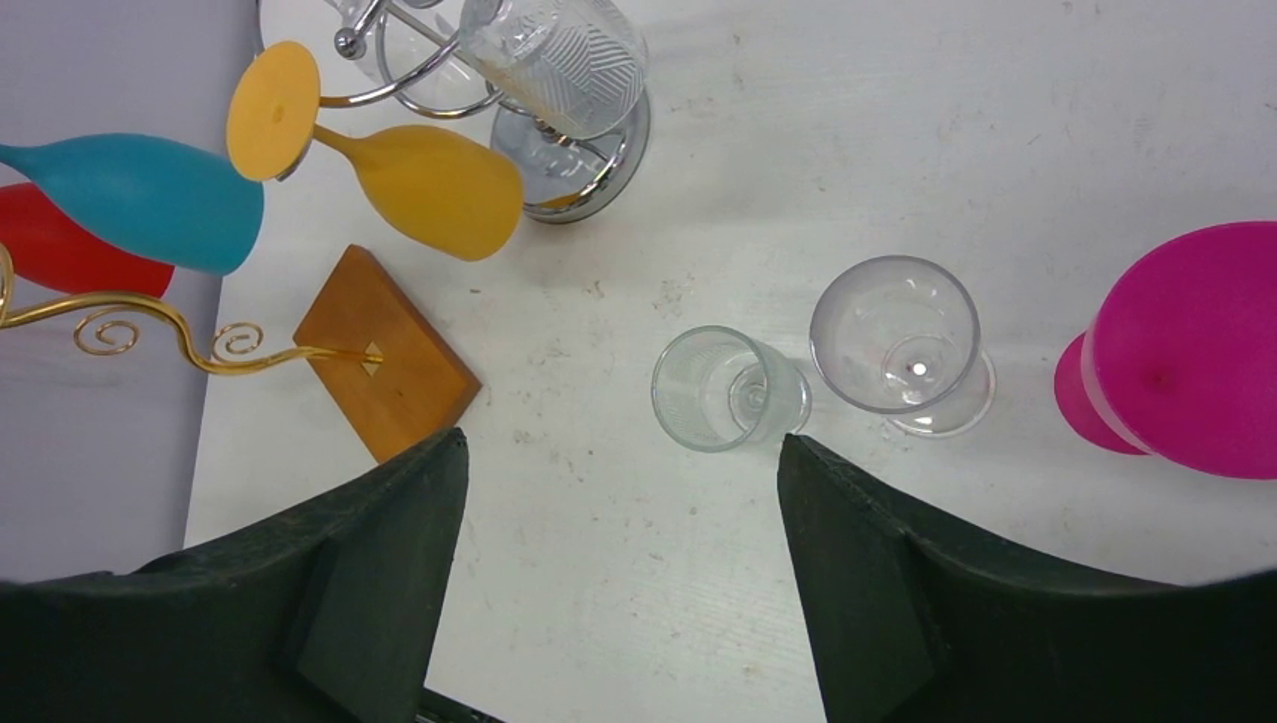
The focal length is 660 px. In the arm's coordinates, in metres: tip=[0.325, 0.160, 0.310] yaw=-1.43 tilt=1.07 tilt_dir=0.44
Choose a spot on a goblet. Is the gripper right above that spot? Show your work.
Goblet: pixel (902, 360)
Spot straight below the gripper: (854, 442)
Gap right in the picture ≈ 0.051 m
Gap up in the picture ≈ 0.026 m
Picture right, in the arm's axes = (cos(yaw), sin(yaw)) = (cos(-1.43), sin(-1.43)) = (0.140, -0.990)
Picture up, in the arm's axes = (-sin(yaw), cos(yaw)) = (0.990, 0.140)
Move = gap right × picture right + gap up × picture up = 0.051 × (0.140, -0.990) + 0.026 × (0.990, 0.140) = (0.033, -0.047) m
New position = tip + move = (0.325, 0.160) + (0.033, -0.047) = (0.358, 0.113) m
Length of the move = √(0.033² + (-0.047)²) = 0.057 m
Lined up (within 0.02 m)? 0.057 ≥ 0.02, so no
